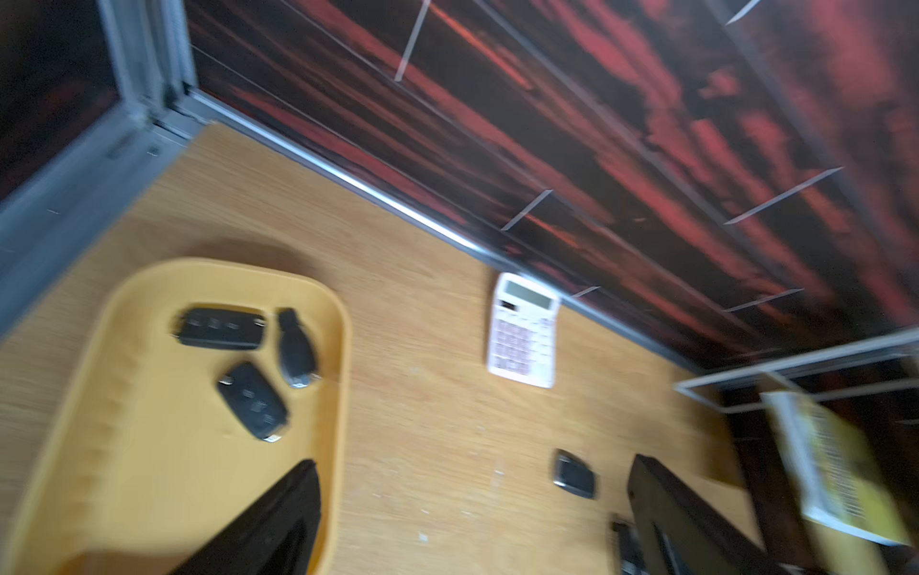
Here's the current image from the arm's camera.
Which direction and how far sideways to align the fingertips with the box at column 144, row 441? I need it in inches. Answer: Probably 10.2in to the left.
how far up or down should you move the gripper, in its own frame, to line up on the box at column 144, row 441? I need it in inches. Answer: The gripper should go 5.0in down.
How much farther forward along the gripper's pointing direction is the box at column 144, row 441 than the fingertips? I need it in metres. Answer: Something like 0.115m.
